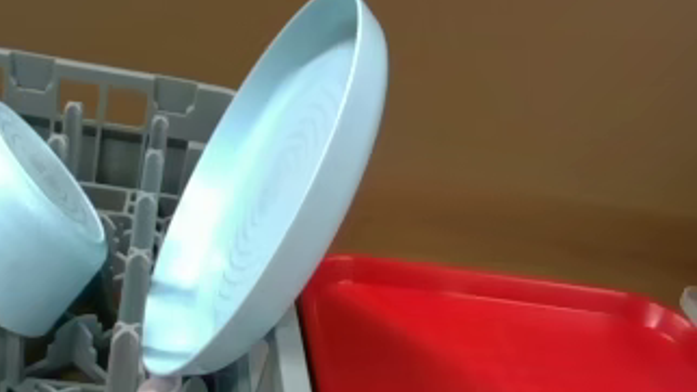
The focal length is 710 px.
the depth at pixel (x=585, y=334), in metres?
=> Looks like 0.502 m.
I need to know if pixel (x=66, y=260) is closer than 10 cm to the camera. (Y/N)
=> N.
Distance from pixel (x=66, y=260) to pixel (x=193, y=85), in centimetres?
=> Around 21.1 cm.
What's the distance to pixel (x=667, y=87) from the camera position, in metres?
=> That's 0.710 m.
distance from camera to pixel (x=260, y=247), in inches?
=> The camera is 12.7 in from pixel (x=260, y=247).
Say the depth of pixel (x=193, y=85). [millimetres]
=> 468 mm.
